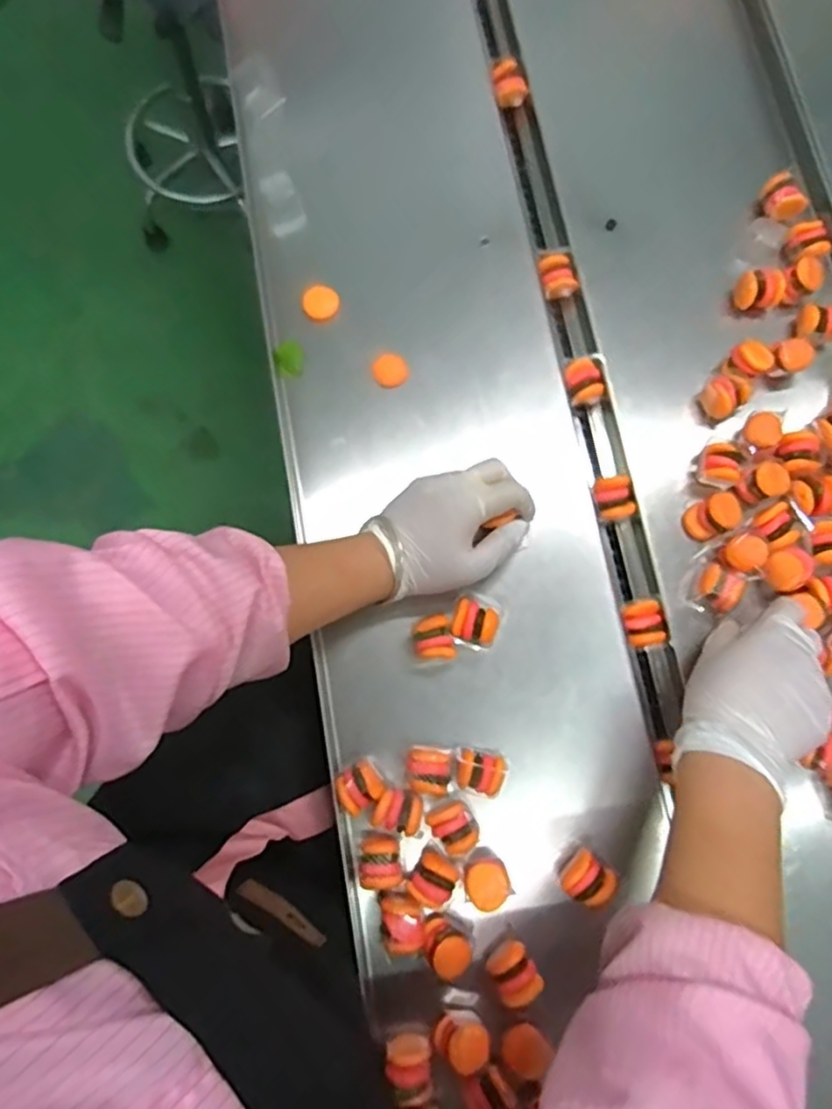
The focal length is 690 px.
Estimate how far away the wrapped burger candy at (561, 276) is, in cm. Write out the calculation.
Endpoints: (548, 252), (562, 300)
Actual size ≈ 4.3 cm
Size in the image = √((562 − 548)² + (300 − 252)²) = 50 px
Distance = focal length × actual size / size in the image = 690 × 4.3 / 50 = 59.3 cm
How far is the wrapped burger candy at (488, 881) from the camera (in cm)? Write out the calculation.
Endpoints: (488, 855), (488, 913)
Actual size ≈ 4.0 cm
Size in the image = 913 − 855 = 58 px
Distance = focal length × actual size / size in the image = 690 × 4.0 / 58 = 47.6 cm
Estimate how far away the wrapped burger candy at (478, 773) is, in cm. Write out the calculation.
Endpoints: (455, 773), (507, 773)
Actual size ≈ 3.7 cm
Size in the image = 507 − 455 = 52 px
Distance = focal length × actual size / size in the image = 690 × 3.7 / 52 = 49.1 cm
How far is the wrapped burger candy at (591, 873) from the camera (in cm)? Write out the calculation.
Endpoints: (563, 861), (610, 900)
Actual size ≈ 4.2 cm
Size in the image = √((610 − 563)² + (900 − 861)²) = 61 px
Distance = focal length × actual size / size in the image = 690 × 4.2 / 61 = 47.5 cm
